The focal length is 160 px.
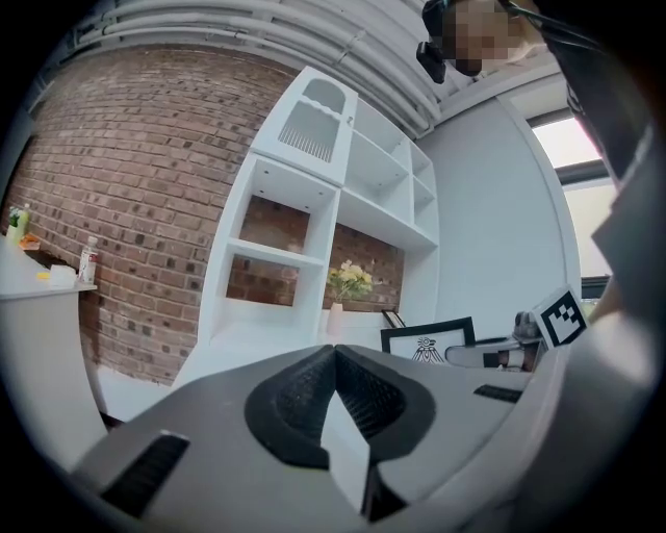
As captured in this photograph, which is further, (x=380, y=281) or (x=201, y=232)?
(x=380, y=281)

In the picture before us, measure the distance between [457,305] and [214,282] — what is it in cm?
125.2

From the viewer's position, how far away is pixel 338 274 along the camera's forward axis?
0.643 meters

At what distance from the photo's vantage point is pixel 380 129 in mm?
734

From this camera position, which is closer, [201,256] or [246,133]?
[201,256]

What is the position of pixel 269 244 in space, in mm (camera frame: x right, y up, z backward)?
(-275, 87, -647)

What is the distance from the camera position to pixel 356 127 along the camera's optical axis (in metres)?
0.735

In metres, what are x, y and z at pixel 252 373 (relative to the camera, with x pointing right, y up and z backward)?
(-0.039, -0.053, -0.062)

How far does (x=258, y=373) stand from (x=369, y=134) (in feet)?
3.695

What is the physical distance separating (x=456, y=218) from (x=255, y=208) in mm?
1375

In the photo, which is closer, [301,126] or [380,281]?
[301,126]

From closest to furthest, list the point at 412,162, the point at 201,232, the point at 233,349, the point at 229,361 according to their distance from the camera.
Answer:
the point at 229,361 → the point at 233,349 → the point at 201,232 → the point at 412,162

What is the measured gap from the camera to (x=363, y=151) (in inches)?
24.77

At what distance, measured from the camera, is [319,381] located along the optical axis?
0.084 meters

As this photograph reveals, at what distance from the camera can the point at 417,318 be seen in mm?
823

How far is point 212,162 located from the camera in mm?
523

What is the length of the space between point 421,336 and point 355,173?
0.837 metres

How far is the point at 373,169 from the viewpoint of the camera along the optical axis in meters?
0.732

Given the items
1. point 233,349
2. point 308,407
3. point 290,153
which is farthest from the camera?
point 290,153

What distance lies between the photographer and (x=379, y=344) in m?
0.547

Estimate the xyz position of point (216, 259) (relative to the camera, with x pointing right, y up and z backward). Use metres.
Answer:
(-0.256, 0.010, -0.301)

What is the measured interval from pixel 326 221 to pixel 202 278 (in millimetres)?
528

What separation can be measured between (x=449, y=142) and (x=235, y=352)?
209.6cm
